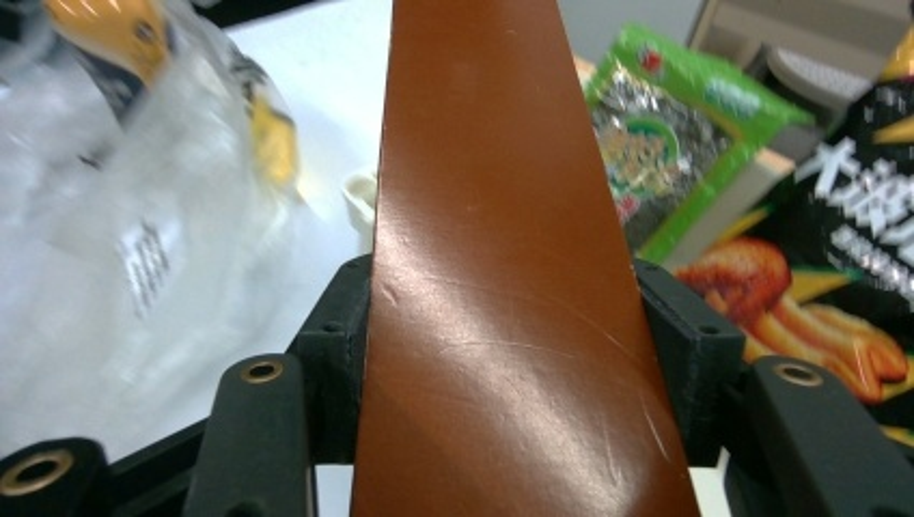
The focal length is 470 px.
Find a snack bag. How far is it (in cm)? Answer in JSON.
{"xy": [686, 117], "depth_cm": 25.7}
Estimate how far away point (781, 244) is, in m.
0.20
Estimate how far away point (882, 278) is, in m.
0.17
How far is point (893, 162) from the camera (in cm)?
17.5
